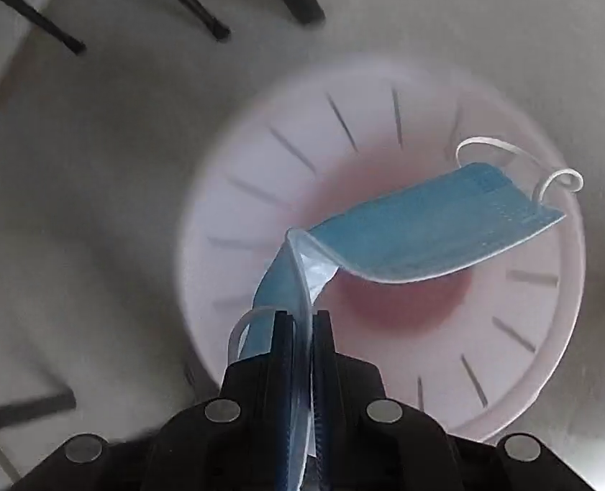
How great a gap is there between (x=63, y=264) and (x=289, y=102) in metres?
0.90

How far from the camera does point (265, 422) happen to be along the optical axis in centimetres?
8.4

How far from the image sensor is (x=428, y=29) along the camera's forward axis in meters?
0.76

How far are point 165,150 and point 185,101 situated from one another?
114 mm

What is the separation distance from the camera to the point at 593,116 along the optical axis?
0.68 m

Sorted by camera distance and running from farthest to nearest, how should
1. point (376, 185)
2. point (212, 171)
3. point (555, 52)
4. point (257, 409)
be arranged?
point (555, 52) > point (376, 185) > point (212, 171) > point (257, 409)

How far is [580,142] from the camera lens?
68.7 cm

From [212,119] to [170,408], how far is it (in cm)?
61.9

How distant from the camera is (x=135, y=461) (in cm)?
7.3

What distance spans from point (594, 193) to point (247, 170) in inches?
26.90

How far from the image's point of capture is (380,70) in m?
0.27

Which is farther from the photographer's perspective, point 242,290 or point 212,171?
point 242,290

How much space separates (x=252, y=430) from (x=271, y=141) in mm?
253

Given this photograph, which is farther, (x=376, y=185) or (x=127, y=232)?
(x=127, y=232)

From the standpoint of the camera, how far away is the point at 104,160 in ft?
3.06

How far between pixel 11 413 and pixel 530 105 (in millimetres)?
1214

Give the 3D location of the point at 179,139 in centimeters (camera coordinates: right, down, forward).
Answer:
(-25.7, -22.0, 88.3)

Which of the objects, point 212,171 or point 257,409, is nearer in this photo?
point 257,409

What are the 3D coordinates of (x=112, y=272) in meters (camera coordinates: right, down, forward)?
(-0.421, 0.064, 0.923)

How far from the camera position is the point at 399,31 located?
77.2cm

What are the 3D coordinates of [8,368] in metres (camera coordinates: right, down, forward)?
(-0.826, 0.364, 1.024)

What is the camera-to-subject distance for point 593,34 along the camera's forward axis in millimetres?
671

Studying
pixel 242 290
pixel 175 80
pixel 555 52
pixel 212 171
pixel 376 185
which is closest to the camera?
pixel 212 171
